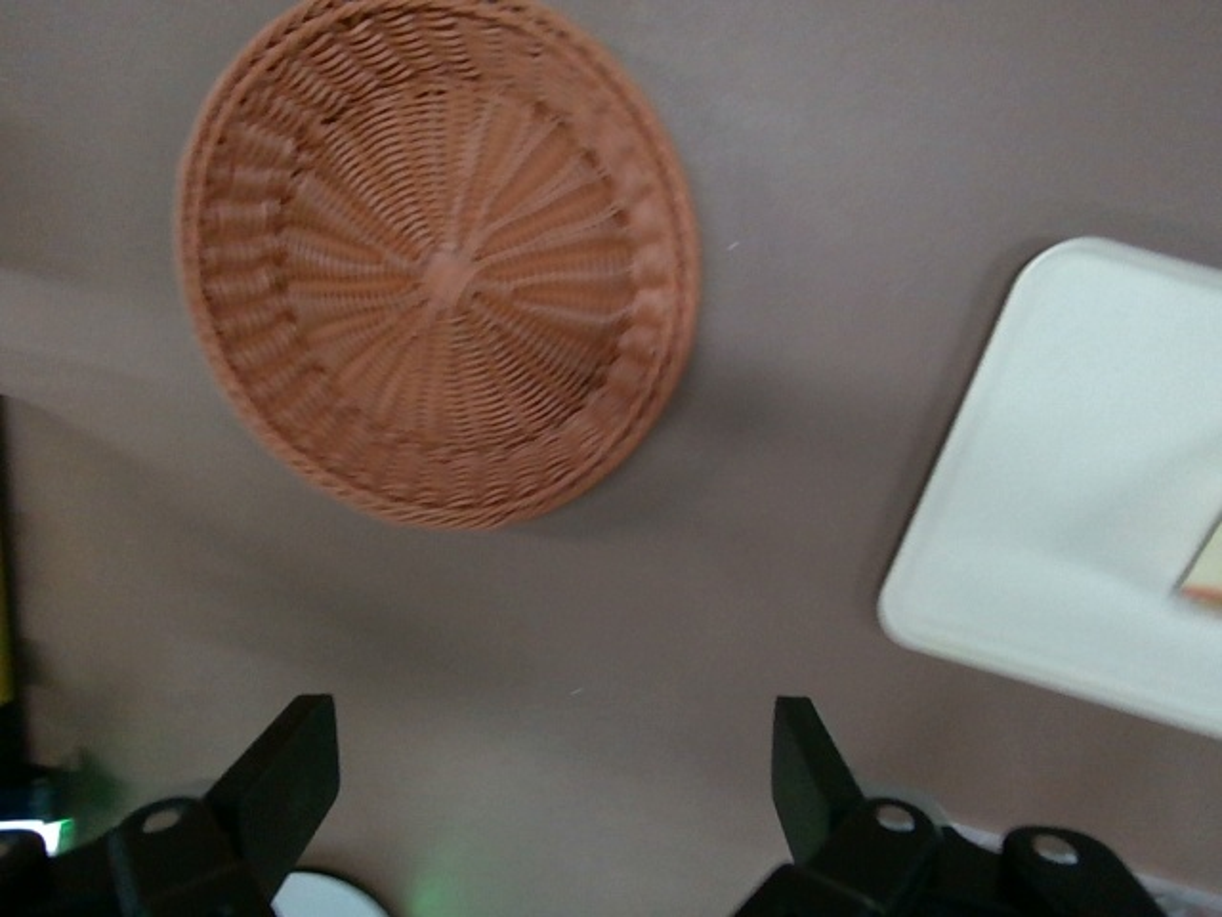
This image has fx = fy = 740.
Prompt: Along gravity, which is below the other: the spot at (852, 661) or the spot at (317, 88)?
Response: The spot at (852, 661)

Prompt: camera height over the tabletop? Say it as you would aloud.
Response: Forty-six centimetres

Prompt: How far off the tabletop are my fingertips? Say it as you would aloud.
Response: Thirty-two centimetres

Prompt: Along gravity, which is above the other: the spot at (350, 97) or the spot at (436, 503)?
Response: The spot at (436, 503)

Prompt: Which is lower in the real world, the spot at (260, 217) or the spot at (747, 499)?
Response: The spot at (747, 499)

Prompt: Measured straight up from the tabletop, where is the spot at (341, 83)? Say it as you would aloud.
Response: Three centimetres

